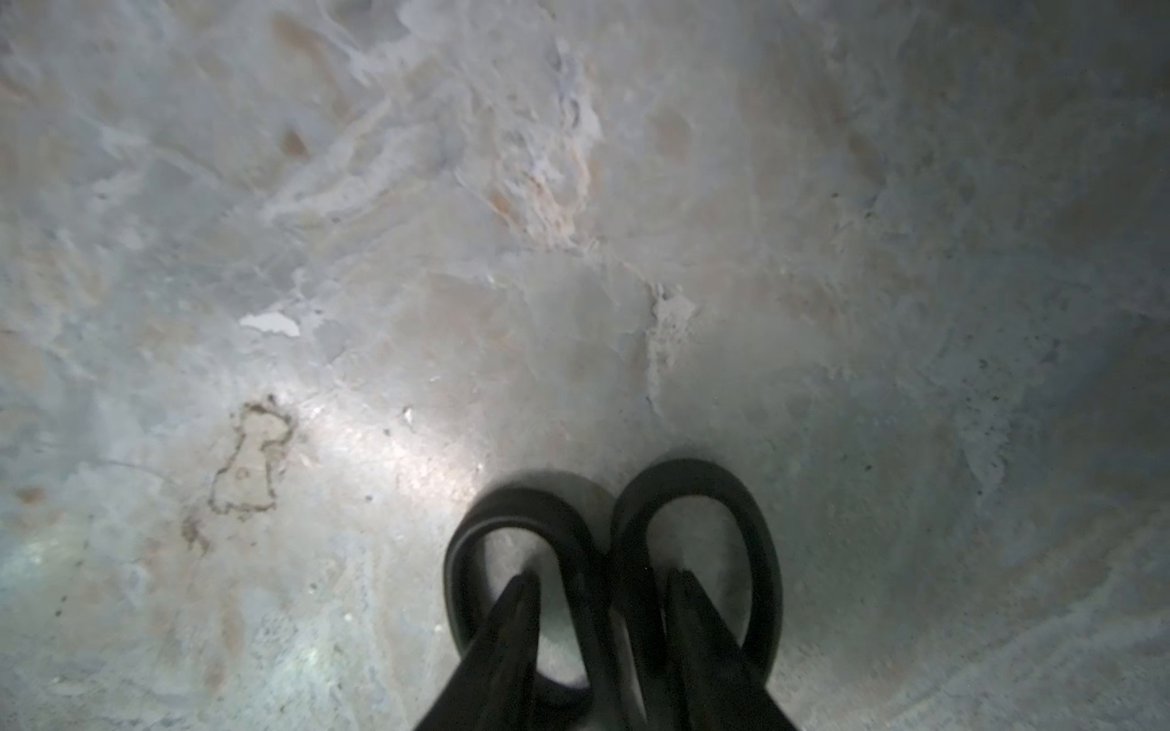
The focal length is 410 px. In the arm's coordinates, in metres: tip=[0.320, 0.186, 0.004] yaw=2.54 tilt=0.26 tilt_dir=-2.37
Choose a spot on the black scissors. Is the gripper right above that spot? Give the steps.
Black scissors: at (690, 474)
Going straight down, the gripper lands at: (596, 595)
Offset right in the image: about 0.020 m
Offset up in the image: about 0.028 m
Image right, in the arm's axes = (cos(yaw), sin(yaw)) = (cos(2.54), sin(2.54)) = (-0.824, 0.566)
Image up, in the arm's axes = (-sin(yaw), cos(yaw)) = (-0.566, -0.824)
Move = offset right * image right + offset up * image up = 0.020 * (-0.824, 0.566) + 0.028 * (-0.566, -0.824) = (-0.032, -0.012) m
Target = tip + move = (0.320, 0.186) + (-0.032, -0.012) = (0.288, 0.174) m
Length of the move = sqrt((-0.032)^2 + (-0.012)^2) = 0.034 m
Lined up (within 0.02 m)? 0.034 >= 0.02, so no
